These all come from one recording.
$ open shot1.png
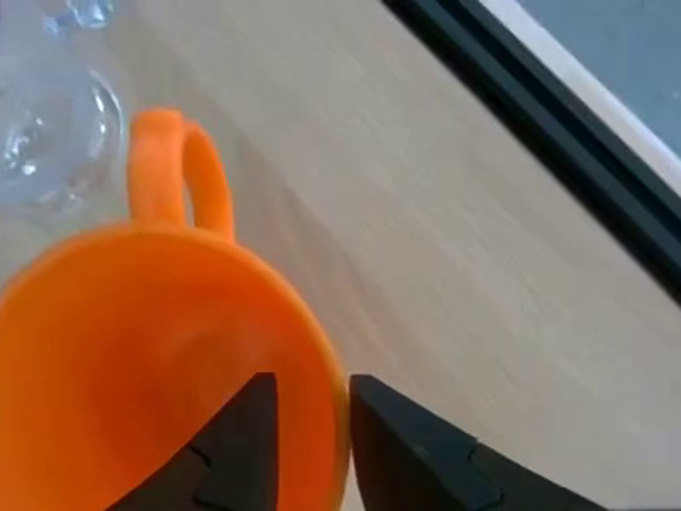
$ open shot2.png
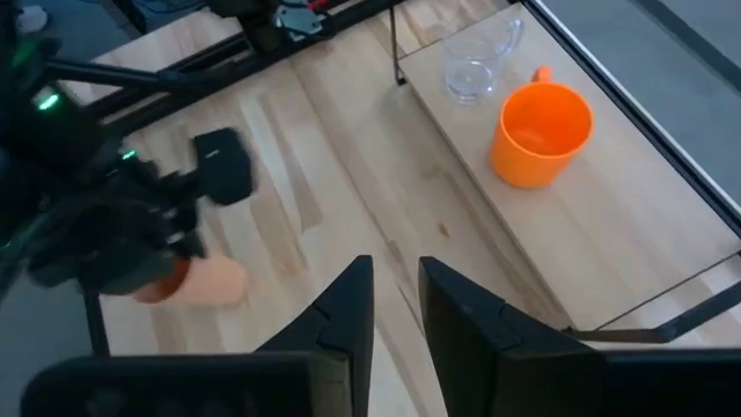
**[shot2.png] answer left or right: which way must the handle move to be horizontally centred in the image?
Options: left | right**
left

